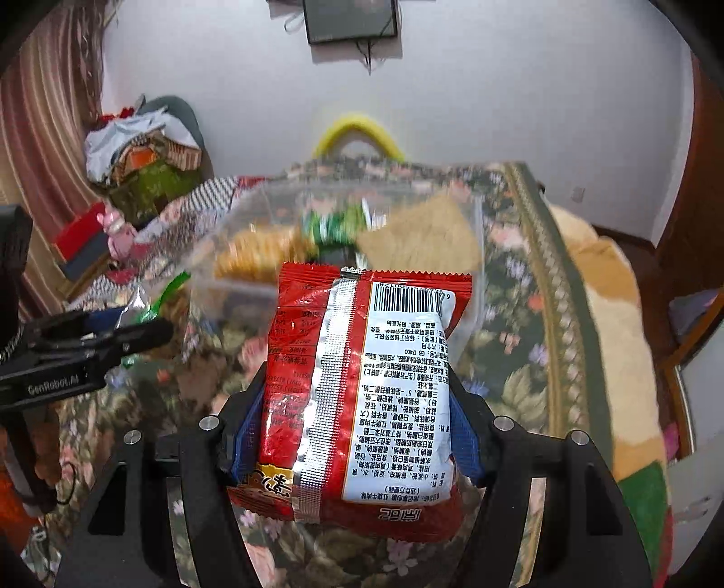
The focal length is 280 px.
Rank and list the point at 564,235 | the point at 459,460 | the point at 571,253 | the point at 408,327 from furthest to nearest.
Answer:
the point at 564,235 → the point at 571,253 → the point at 408,327 → the point at 459,460

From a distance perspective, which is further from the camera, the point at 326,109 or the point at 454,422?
the point at 326,109

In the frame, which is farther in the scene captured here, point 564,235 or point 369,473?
point 564,235

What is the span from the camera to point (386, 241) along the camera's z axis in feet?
0.597

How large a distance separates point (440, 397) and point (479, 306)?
0.291 feet

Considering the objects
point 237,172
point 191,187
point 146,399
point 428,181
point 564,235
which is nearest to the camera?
point 146,399

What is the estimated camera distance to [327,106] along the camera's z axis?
1110 mm

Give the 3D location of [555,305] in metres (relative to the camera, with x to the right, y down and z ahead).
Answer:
(0.195, 0.005, 0.219)

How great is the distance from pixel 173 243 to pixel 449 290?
0.938 m

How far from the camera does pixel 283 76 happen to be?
39.54 inches

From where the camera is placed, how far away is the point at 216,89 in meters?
1.046

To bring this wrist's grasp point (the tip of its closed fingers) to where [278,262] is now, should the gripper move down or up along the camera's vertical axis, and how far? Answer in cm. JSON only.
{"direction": "up", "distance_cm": 6.3}

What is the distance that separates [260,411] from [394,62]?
1.383 metres

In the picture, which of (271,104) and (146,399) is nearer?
(146,399)

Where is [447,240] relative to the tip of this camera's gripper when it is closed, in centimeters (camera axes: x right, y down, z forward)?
(6.0, -7.5, 4.3)

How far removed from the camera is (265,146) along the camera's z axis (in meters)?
1.299

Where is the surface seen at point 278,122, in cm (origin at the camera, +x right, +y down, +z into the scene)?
(-38.4, -91.2, 119.0)

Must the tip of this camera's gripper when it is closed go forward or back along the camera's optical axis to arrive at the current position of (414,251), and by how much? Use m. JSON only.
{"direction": "forward", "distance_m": 0.050}

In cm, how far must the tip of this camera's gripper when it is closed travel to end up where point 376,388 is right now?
4.3

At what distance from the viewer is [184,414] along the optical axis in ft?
0.634

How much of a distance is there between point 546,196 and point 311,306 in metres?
1.648

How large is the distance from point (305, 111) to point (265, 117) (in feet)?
0.726

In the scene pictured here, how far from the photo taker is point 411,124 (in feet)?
3.663

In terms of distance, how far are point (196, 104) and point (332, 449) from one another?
5.853ft

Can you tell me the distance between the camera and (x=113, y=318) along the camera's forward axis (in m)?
0.160

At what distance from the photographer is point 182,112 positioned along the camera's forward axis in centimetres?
106.4

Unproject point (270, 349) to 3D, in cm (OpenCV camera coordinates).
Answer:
(-3.2, 1.9, 10.3)
